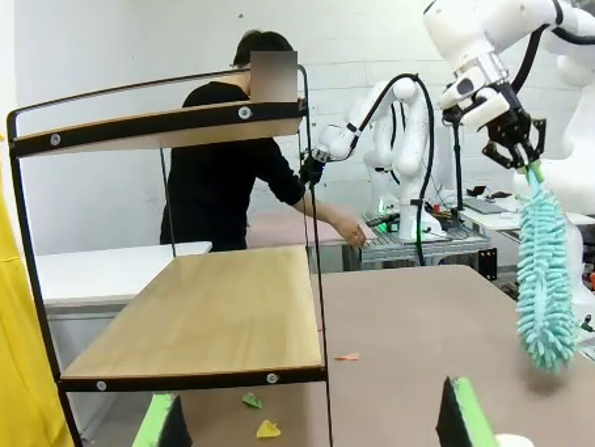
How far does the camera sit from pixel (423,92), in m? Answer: 1.94 meters
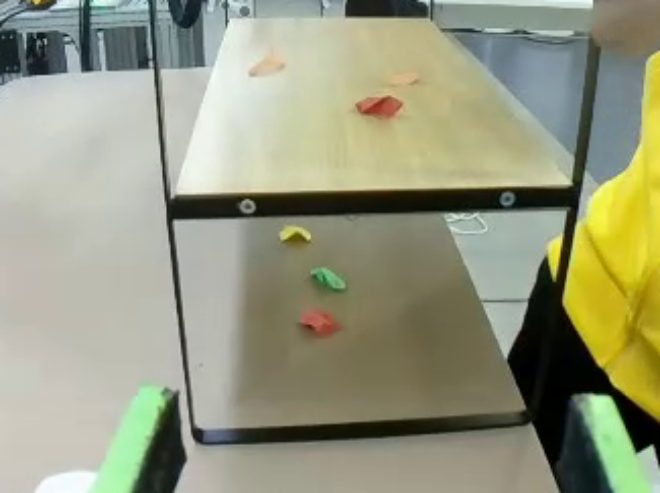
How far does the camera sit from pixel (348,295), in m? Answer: 0.54 meters
